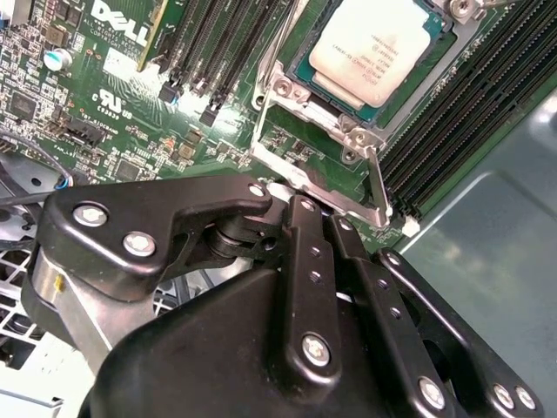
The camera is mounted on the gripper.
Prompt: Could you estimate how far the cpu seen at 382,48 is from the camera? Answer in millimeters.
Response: 151 mm.

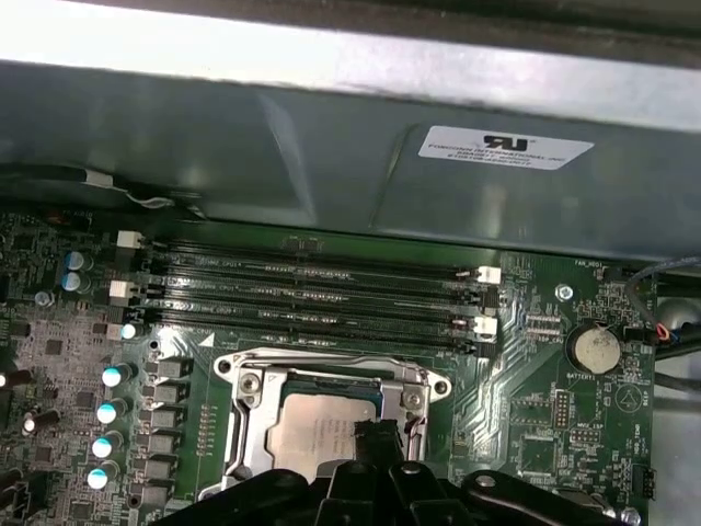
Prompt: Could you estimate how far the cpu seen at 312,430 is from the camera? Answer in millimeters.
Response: 179 mm.

